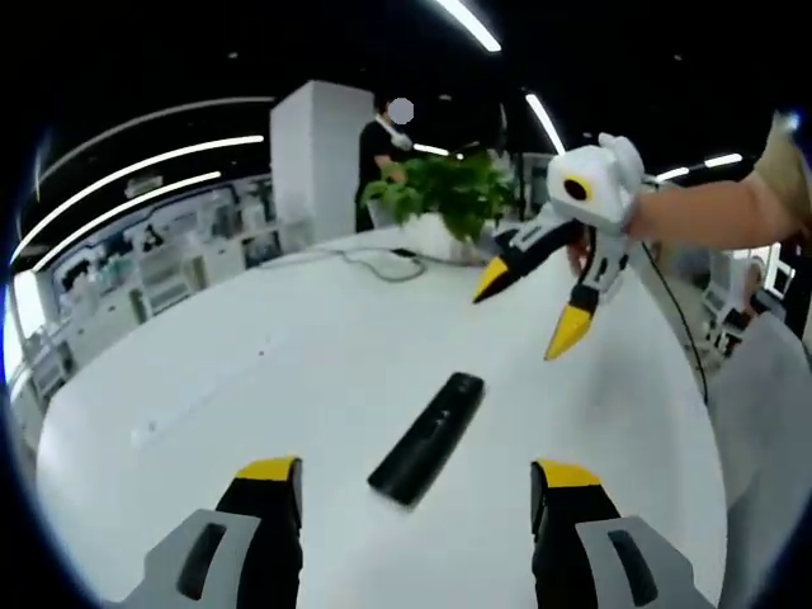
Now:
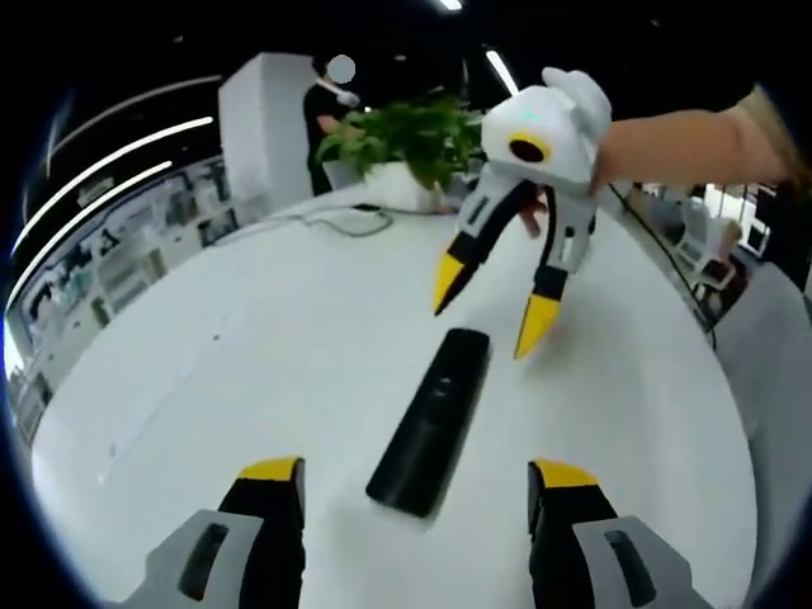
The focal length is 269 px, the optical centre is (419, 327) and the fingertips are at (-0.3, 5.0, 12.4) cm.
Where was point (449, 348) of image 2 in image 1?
[453, 386]
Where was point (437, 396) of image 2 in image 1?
[434, 422]
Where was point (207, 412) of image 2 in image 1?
[242, 414]
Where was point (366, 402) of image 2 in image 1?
[379, 420]
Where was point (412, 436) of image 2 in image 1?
[410, 448]
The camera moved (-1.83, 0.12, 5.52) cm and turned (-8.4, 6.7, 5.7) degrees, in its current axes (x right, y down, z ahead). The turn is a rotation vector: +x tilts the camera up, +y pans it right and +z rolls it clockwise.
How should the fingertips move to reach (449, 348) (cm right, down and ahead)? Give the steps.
Match in image 1: (453, 386)
Lens distortion: small
Corrected for the turn = (453, 386) rotated by (8.4, -6.7, -5.7) degrees = (425, 343)
Disparity in x = 425 - 449 = -24 px
Pixels from centre = 425 - 419 = 6 px
Depth = (focal length * move right - pixels from centre * move ahead) / disparity = (269 * (-1.83) - 6 * 5.52) / (-24) = (-492.27 - 33.12) / (-24) = -525.39 / (-24) = 21.9 cm
Right of the camera = (x - centre x) * depth / focal length = (449 - 419) * 21.9 / 269 = 2.4 cm
Down from the camera = (y - centre y) * depth / focal length = (348 - 327) * 21.9 / 269 = 1.7 cm
Offset = (right, down, depth) - fingertips = (2.4, 1.7, 21.9) - (-0.3, 5.0, 12.4) = (2.7, -3.3, 9.5) cm
Is that point where the fingertips would close? no
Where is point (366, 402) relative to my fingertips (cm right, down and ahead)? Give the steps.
Match in image 1: (379, 420)
Lens distortion: too large to triangulate
Estimated depth: about 18.8 cm
Right of the camera: about -3.9 cm
Down from the camera: about 5.5 cm
Offset = (right, down, depth) - fingertips = (-3.9, 5.5, 18.8) - (-0.3, 5.0, 12.4) = (-3.6, 0.5, 6.4) cm
Is that point where the fingertips would close? no
